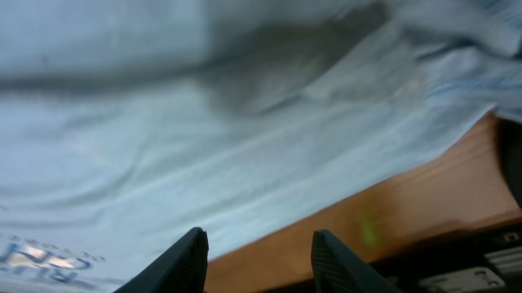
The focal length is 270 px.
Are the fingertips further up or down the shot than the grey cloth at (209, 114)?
down

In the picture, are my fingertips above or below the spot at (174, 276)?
above

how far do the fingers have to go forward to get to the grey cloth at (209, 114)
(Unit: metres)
0.072

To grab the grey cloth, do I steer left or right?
left

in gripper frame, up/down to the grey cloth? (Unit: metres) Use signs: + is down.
-0.025

